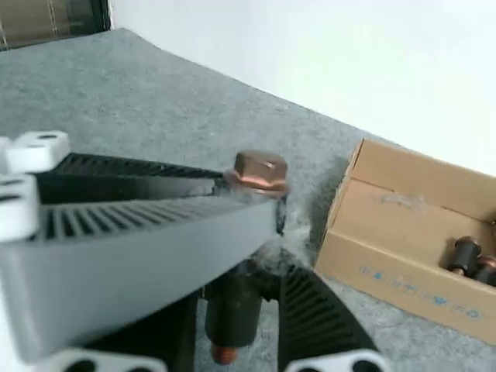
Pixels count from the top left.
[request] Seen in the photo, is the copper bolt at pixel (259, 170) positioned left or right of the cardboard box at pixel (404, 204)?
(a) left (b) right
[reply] (a)
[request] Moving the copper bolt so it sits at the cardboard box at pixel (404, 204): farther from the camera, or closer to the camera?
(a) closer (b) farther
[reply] (b)
